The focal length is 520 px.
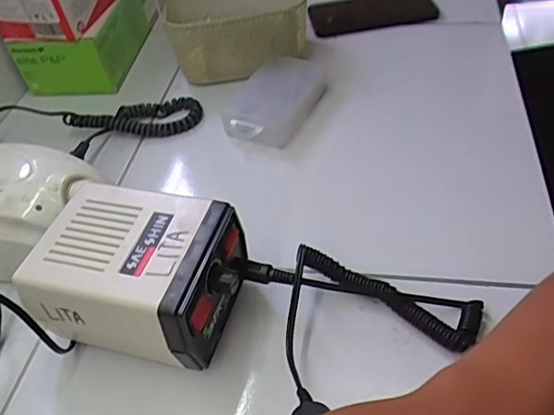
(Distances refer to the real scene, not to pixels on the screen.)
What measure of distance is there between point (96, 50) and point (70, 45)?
0.028 metres

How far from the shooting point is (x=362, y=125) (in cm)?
70.9

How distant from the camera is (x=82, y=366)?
38.8 cm

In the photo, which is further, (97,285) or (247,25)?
(247,25)

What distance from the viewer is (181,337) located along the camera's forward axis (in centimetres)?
32.2

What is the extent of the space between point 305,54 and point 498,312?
14.77 inches

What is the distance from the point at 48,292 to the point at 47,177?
14.0cm

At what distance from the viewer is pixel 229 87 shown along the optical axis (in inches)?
24.26

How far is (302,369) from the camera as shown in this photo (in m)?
0.366

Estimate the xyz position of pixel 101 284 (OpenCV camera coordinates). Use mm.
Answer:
(-111, 49, 328)

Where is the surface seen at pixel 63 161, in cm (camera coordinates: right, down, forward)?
(-18.5, -4.0, 44.9)

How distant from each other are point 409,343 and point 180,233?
179 mm

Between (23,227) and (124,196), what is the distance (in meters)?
0.095

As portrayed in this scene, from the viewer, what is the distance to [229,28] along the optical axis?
568 mm

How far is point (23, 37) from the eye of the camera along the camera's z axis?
23.25 inches

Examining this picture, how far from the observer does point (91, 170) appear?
17.94 inches

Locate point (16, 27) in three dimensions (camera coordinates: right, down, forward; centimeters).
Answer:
(-29.2, -20.2, 58.3)

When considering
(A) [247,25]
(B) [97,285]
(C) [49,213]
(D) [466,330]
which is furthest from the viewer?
(A) [247,25]

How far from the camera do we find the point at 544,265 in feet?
5.341

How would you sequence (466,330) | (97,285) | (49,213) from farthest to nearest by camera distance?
(49,213) > (466,330) > (97,285)

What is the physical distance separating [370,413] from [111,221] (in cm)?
22.7

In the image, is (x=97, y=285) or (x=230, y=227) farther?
(x=230, y=227)

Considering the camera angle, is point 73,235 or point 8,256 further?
point 8,256
